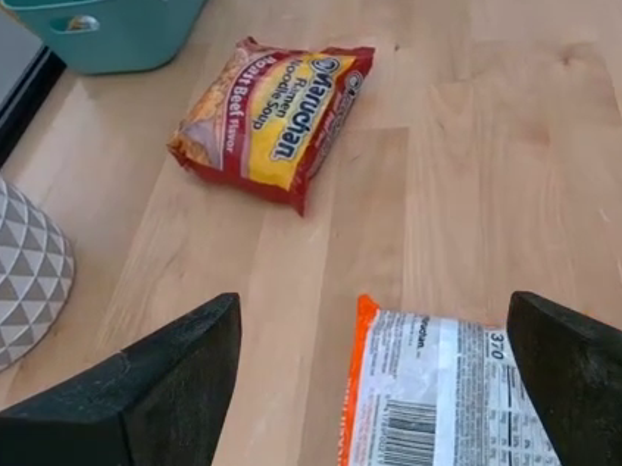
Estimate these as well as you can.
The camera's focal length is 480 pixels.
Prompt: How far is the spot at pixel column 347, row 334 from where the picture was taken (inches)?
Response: approximately 10.3 in

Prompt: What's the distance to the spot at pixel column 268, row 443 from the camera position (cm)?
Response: approximately 24.0 cm

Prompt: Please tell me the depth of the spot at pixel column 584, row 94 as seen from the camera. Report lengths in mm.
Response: approximately 318 mm

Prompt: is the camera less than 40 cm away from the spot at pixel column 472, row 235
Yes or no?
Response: yes

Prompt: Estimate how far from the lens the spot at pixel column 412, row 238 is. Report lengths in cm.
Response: approximately 28.7 cm

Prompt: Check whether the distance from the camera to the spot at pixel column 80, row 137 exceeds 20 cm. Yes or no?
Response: yes

